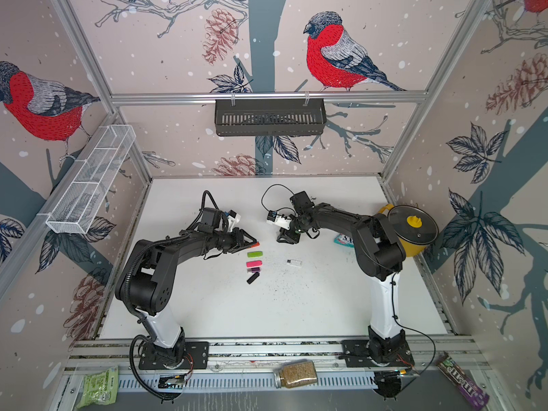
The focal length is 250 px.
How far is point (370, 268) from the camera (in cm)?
56.4
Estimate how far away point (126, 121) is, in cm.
103.1
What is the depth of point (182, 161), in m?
1.215
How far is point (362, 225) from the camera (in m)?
0.585
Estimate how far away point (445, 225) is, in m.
0.854
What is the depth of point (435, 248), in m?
0.925
